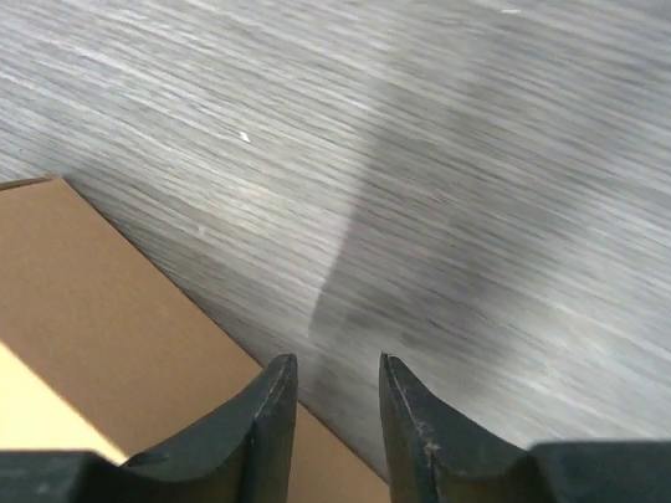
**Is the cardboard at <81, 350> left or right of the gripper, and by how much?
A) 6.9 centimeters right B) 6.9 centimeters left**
B

